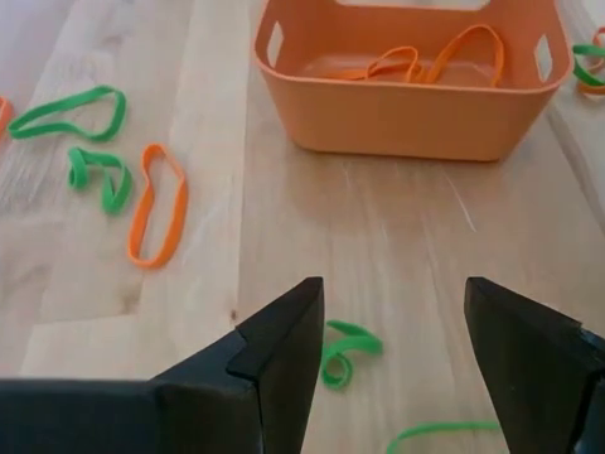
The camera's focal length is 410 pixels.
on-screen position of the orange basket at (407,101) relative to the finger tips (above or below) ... above
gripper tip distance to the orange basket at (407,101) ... 112 millimeters
